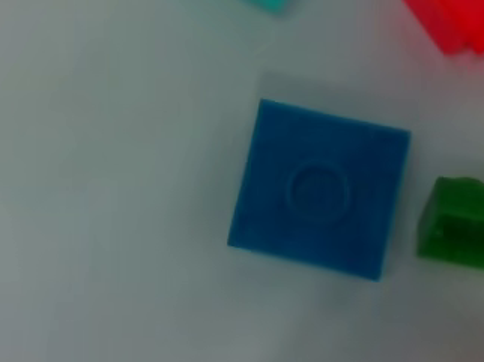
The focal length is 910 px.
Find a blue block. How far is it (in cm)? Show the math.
Location: (323, 173)
Edges: (244, 173), (395, 206)
Size in the image = √((395 - 244)² + (206 - 173)²) = 155 px
Real size ≈ 3.2 cm
Distance = focal length · real size / size in the image = 910 · 3.2 / 155 = 18.8 cm
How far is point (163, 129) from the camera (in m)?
0.201
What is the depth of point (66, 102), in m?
0.203
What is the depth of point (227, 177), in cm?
19.9
